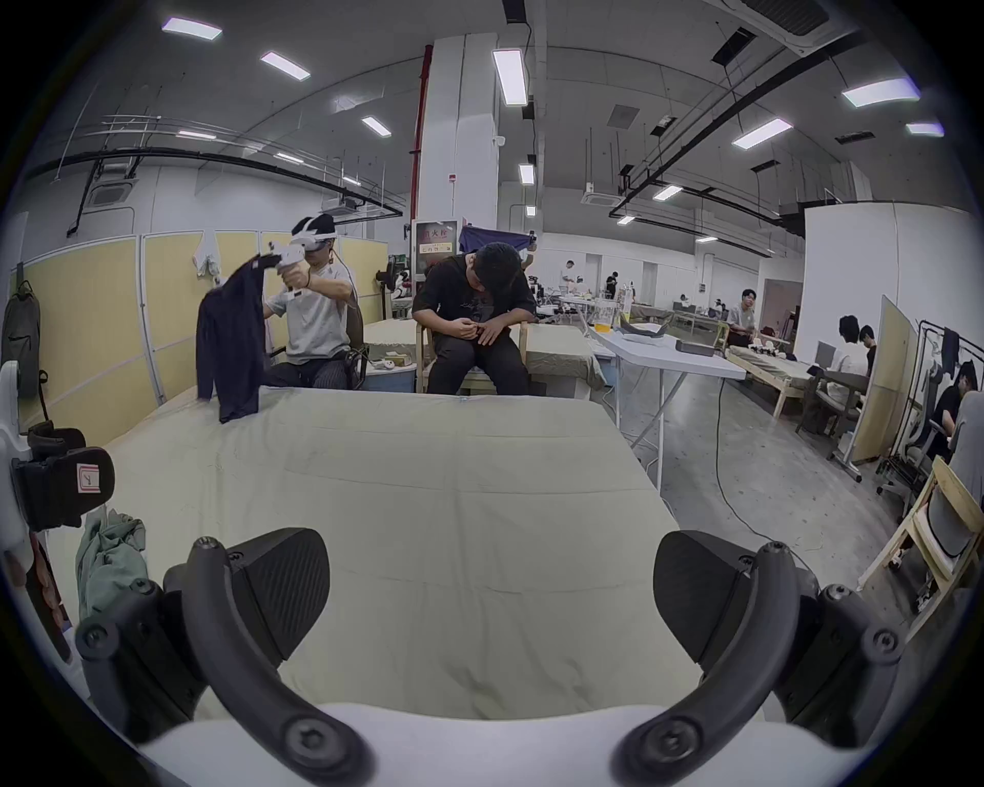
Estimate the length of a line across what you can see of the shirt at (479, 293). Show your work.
Real size ≈ 57.0 cm
Edges: (425, 280), (535, 307)
Size in pixels = sqrt((535 - 425)^2 + (307 - 280)^2) = 113 px
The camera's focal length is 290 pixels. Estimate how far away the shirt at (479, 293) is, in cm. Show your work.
Distance = focal length * real size / size in pixels = 290 * 57.0 / 113 = 146.3 cm
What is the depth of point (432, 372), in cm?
129.3
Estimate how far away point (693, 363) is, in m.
0.722
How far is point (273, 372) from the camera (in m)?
1.127
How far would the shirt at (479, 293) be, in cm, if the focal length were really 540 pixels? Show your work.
Distance = focal length * real size / size in pixels = 540 * 57.0 / 113 = 272.4 cm
